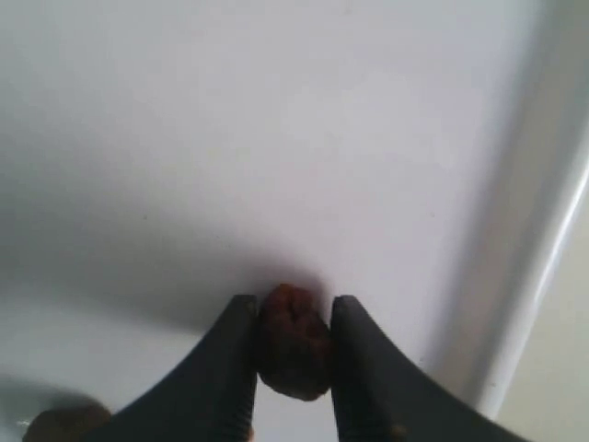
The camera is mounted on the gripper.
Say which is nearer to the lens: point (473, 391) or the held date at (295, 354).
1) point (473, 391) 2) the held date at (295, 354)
2) the held date at (295, 354)
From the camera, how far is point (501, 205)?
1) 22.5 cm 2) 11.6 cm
2) 11.6 cm
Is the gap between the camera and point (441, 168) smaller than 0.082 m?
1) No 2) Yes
1) No
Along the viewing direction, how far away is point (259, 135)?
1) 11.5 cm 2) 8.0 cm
1) 11.5 cm
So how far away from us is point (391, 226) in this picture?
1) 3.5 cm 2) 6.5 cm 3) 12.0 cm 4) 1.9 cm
3) 12.0 cm
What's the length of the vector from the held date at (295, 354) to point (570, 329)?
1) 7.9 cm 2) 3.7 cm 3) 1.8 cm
1) 7.9 cm
